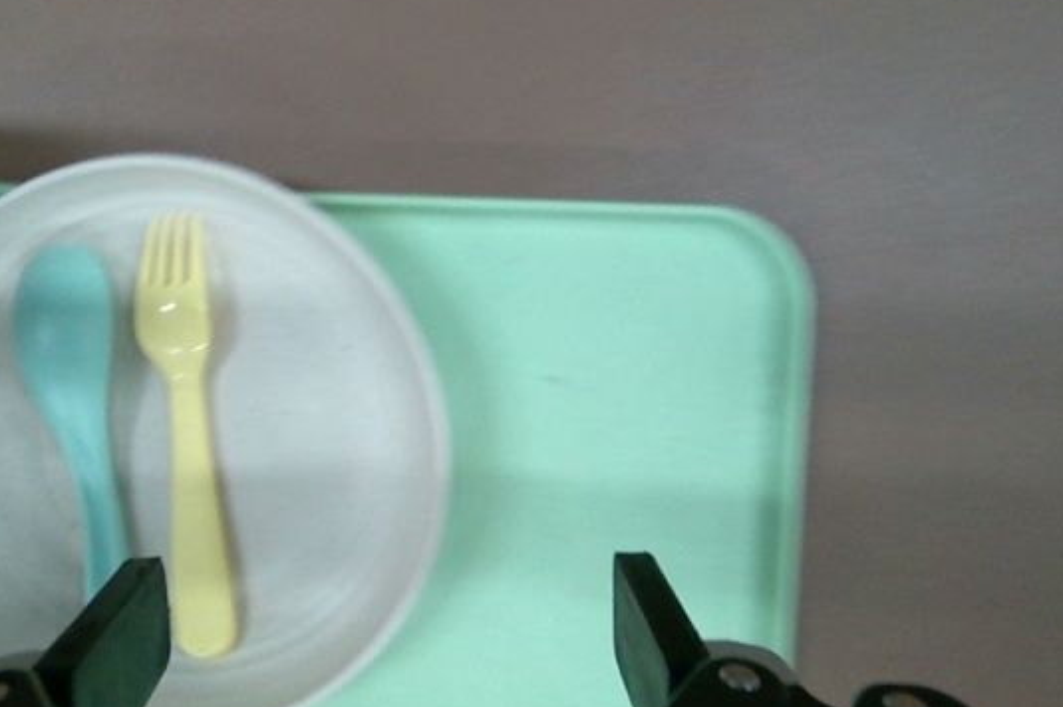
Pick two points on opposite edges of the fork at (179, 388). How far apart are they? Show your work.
Physical size ≈ 16.0 cm
Endpoints: (164, 214), (203, 658)
Size in the image = √((203 − 164)² + (658 − 214)²) = 446 px
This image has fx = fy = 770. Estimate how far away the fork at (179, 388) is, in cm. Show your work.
Depth = focal length × physical size / size in the image = 770 × 16.0 / 446 = 27.6 cm
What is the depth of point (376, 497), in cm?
27.8
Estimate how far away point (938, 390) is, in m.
0.268
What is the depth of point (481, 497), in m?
0.277
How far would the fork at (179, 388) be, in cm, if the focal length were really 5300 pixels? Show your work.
Depth = focal length × physical size / size in the image = 5300 × 16.0 / 446 = 190.1 cm
